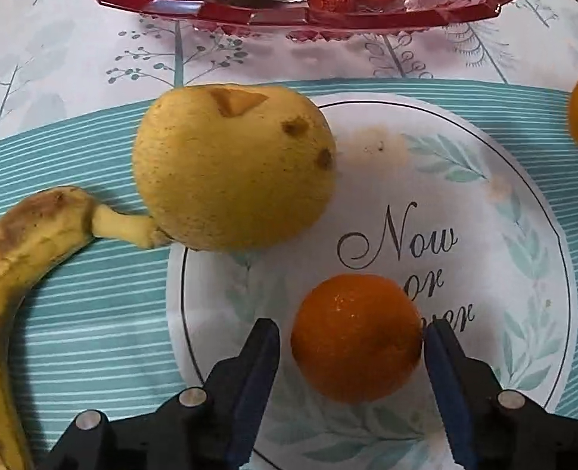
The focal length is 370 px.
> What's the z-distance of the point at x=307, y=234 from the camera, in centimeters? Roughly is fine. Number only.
16
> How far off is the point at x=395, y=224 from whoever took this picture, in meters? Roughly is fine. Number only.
0.16
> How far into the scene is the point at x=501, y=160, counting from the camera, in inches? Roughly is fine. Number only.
7
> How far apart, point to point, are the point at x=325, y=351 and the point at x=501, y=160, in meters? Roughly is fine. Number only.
0.15
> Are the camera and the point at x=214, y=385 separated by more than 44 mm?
yes
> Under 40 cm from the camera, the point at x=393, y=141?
yes
